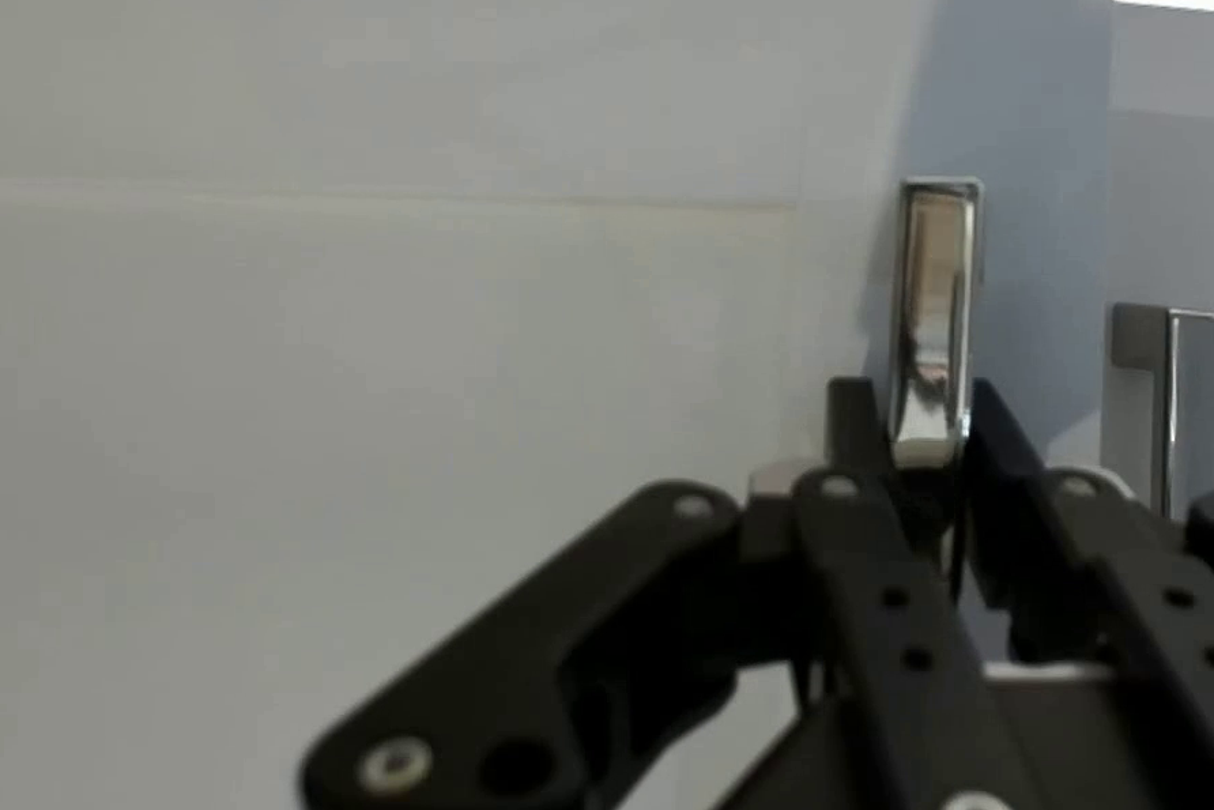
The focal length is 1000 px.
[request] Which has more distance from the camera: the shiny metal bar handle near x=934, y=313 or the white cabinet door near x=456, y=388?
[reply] white cabinet door
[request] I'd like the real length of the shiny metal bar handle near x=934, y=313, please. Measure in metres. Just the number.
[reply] 0.043
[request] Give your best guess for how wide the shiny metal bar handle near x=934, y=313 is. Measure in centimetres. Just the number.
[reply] 1.1
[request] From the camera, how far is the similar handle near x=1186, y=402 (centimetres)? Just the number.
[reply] 25.4
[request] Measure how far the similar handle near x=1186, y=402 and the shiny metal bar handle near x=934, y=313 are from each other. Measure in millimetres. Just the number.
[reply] 138
